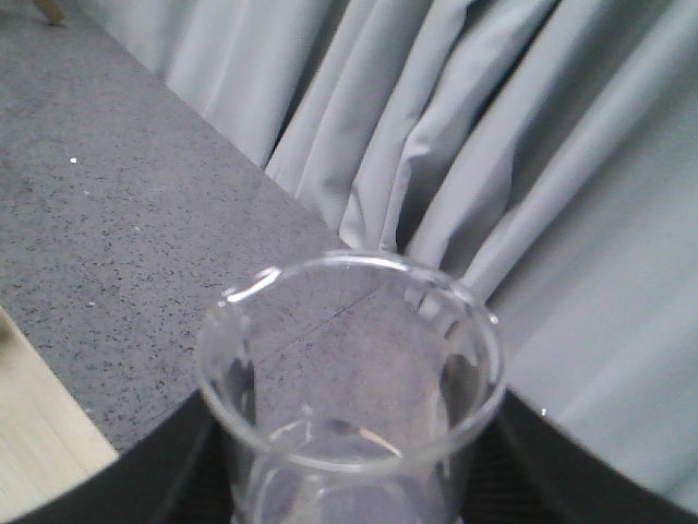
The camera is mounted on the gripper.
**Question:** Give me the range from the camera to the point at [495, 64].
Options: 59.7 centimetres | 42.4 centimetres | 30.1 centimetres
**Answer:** 42.4 centimetres

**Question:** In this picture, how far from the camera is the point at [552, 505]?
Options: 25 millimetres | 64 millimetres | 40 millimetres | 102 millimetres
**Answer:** 64 millimetres

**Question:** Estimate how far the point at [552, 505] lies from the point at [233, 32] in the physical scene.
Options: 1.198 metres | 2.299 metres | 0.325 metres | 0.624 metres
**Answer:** 0.624 metres

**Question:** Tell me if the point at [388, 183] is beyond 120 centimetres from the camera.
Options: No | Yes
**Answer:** No

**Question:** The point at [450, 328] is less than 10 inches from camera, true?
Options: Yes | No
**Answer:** Yes

